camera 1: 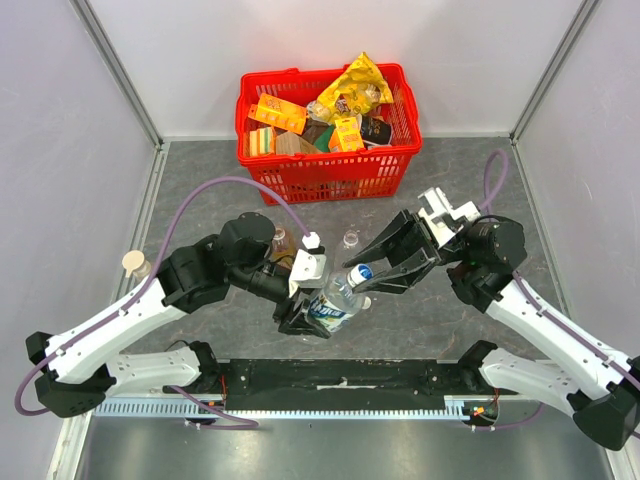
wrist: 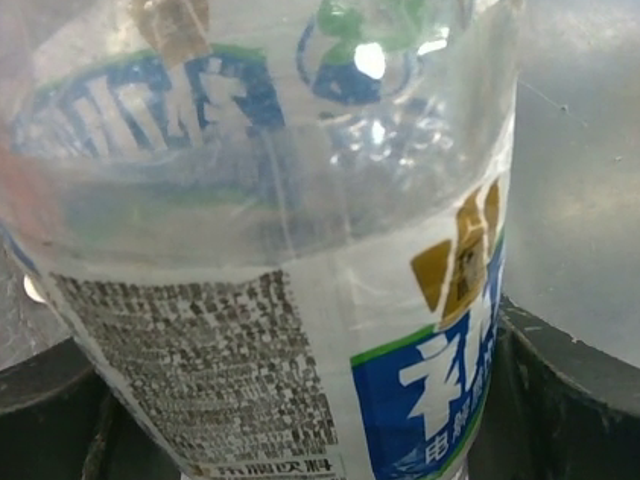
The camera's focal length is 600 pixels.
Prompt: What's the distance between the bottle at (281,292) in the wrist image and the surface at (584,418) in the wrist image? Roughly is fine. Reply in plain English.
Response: About 37 mm apart.

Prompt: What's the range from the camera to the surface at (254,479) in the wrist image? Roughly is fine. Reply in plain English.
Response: Close to 87 mm.

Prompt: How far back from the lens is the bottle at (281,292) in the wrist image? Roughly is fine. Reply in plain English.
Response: The bottle at (281,292) in the wrist image sits about 60 mm away.

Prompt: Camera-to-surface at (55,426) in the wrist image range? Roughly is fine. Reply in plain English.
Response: Close to 72 mm.

